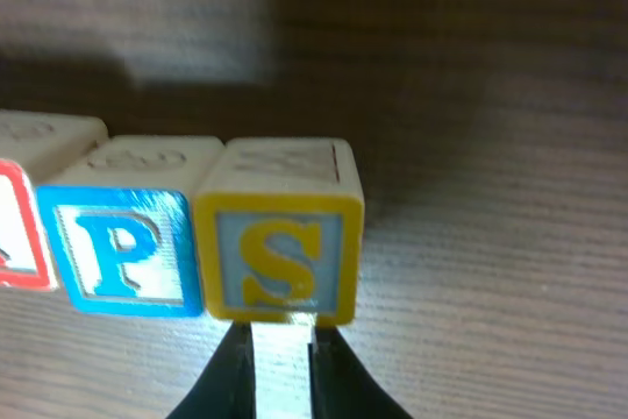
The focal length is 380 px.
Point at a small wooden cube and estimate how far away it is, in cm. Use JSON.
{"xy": [279, 197], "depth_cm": 6.2}
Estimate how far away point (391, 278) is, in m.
0.104
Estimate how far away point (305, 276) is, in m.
0.068
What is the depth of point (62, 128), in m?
0.082
